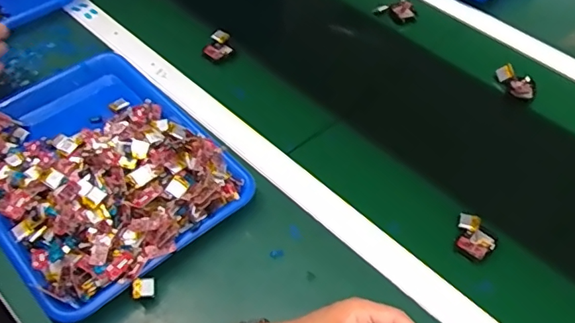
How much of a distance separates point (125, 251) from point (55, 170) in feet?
0.416

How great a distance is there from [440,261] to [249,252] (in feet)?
0.690

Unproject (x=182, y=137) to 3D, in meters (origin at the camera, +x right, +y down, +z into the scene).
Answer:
(-0.123, -0.028, 0.620)

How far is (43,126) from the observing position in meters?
0.710

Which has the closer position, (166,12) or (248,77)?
(248,77)

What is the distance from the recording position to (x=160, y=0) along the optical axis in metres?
1.420

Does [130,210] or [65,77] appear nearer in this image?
[130,210]

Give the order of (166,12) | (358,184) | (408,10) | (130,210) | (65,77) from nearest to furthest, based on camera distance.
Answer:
(130,210)
(358,184)
(65,77)
(408,10)
(166,12)

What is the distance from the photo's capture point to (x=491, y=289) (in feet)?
1.753

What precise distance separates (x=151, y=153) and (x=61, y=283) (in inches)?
6.43

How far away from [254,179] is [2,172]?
291 millimetres

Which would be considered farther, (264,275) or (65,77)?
(65,77)

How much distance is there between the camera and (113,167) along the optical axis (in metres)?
0.577

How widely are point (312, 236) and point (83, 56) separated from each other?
40.4 cm

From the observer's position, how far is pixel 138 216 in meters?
0.547

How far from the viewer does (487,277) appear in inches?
21.27

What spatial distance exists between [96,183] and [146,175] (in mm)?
53

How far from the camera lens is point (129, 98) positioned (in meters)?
0.749

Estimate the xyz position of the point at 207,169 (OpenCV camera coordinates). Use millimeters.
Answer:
(-90, 9, 586)

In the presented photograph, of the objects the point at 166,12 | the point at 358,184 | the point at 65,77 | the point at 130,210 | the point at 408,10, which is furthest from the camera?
the point at 166,12

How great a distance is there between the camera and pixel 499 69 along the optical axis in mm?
723

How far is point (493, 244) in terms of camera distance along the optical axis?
552 mm

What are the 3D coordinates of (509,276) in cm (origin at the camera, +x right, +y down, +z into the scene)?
(23.4, 12.1, 53.3)
